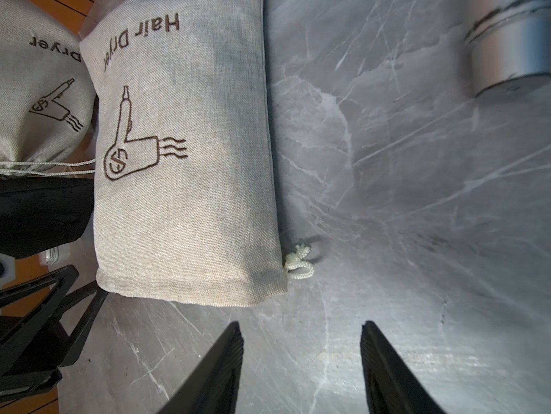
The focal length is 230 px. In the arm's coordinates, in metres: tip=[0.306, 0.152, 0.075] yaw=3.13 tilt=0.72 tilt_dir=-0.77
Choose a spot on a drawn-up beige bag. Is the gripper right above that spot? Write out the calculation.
Drawn-up beige bag: pixel (188, 232)
Where the gripper would land: (355, 287)
Gap right in the picture ≈ -0.090 m
Gap up in the picture ≈ 0.032 m
Picture right, in the arm's axes = (cos(yaw), sin(yaw)) = (cos(3.13), sin(3.13)) = (-1.000, 0.012)
Picture up, in the arm's axes = (-sin(yaw), cos(yaw)) = (-0.012, -1.000)
Move = gap right * picture right + gap up * picture up = -0.090 * (-1.000, 0.012) + 0.032 * (-0.012, -1.000) = (0.090, -0.033) m
Goal = tip + move = (0.306, 0.152) + (0.090, -0.033) = (0.396, 0.119) m
Distance to move = sqrt(0.090^2 + (-0.033)^2) = 0.096 m
Lined up (within 0.02 m)? 0.096 >= 0.02, so no
